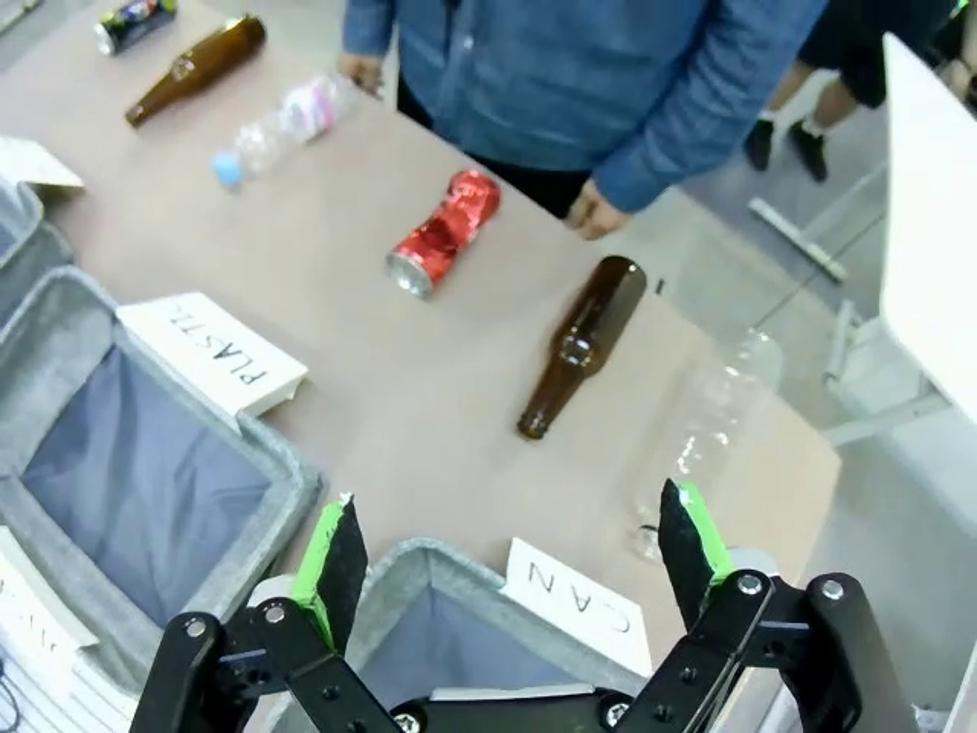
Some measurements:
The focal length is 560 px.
1. Would pulling the dark can @ (135, 23) to the left bring it closer to the centre of the photo?
no
2. After rotating the photo 90 degrees clockwise, is the dark can @ (135, 23) lower or higher than the shiny red can @ (444, 232)?
higher
